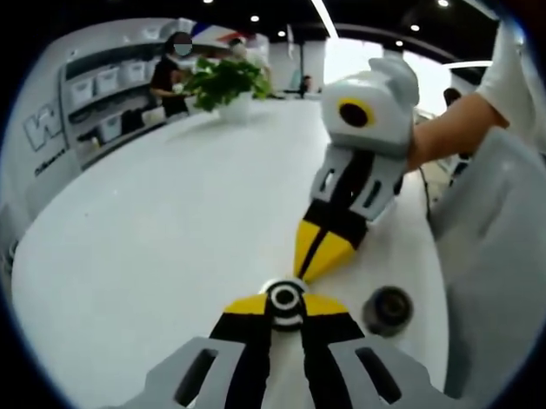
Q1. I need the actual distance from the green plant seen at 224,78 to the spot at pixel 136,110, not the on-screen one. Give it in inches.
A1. 70.0in

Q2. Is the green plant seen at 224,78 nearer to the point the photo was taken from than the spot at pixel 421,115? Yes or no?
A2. Yes

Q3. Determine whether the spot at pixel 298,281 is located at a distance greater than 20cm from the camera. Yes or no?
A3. No

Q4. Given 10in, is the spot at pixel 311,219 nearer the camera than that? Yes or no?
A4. Yes

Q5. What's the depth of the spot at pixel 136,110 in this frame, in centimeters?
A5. 146.8cm

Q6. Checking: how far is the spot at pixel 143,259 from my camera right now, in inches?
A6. 6.7in

